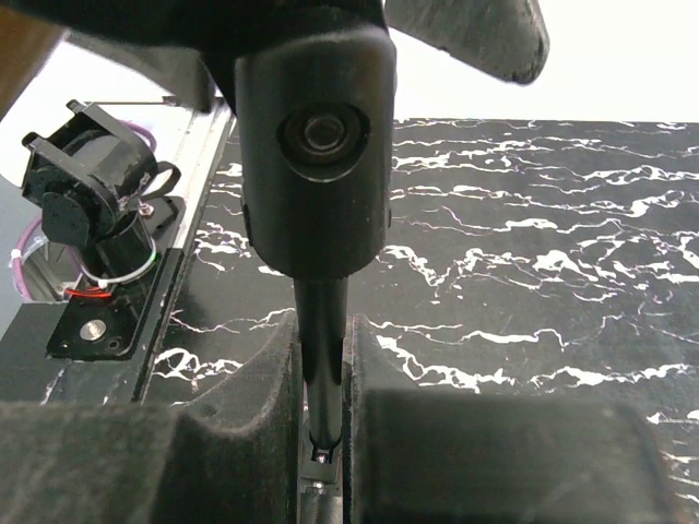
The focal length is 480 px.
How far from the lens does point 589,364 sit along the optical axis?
37.8 centimetres

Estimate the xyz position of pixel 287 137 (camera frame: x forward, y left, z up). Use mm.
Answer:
(66, 9, 17)

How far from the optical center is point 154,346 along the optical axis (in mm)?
393

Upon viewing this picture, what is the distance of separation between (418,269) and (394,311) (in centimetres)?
5.6

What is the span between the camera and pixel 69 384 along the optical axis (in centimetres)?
36.5

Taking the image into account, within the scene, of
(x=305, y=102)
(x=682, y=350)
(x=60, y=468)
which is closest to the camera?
(x=60, y=468)

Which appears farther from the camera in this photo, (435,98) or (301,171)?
(435,98)

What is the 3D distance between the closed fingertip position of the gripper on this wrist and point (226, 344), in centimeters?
26.4

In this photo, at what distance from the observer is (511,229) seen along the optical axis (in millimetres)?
485

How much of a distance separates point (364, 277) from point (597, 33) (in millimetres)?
432

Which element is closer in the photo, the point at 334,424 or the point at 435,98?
the point at 334,424

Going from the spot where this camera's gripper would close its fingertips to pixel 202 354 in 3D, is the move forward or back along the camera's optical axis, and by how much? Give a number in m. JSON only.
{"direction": "forward", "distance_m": 0.235}

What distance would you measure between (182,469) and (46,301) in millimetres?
451

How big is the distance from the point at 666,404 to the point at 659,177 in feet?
1.008

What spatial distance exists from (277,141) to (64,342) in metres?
0.399

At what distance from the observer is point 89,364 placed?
37.8 cm

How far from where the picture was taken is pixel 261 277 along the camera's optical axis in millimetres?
439

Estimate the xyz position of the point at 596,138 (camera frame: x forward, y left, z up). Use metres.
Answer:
(0.600, -0.316, 0.158)

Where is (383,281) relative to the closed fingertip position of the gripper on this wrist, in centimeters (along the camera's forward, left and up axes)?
(28.8, -3.9, 0.2)

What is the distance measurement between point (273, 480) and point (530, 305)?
38.1cm

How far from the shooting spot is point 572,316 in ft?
1.347

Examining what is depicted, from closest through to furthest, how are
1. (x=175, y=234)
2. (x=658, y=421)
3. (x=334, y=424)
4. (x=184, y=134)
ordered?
(x=334, y=424), (x=658, y=421), (x=175, y=234), (x=184, y=134)

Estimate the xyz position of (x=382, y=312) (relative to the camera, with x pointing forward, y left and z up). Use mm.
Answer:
(413, -29, -44)

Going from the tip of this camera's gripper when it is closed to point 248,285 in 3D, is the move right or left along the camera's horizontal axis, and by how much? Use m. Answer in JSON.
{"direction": "left", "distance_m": 0.085}

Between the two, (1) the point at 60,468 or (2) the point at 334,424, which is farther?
(2) the point at 334,424

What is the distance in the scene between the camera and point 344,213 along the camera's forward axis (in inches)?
3.02

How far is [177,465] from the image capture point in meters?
0.044
